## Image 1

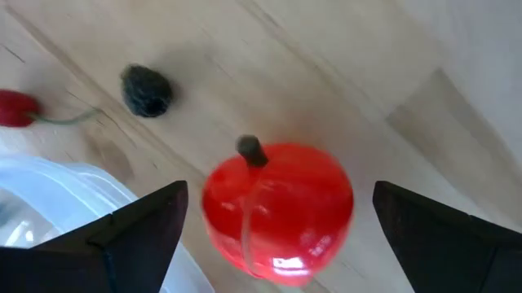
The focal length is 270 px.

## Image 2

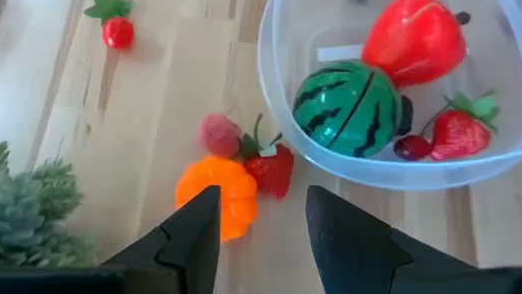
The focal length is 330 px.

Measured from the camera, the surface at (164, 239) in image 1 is 86 mm away.
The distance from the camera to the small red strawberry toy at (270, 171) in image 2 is 205 mm.
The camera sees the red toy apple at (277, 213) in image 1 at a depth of 86 mm.
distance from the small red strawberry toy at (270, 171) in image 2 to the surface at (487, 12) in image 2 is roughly 225 mm
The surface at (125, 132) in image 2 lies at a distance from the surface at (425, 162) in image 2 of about 208 mm.
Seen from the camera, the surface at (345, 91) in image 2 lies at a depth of 178 mm.
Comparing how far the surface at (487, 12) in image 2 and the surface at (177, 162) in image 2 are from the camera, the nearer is the surface at (177, 162) in image 2.
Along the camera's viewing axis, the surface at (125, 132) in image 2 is 235 mm out.
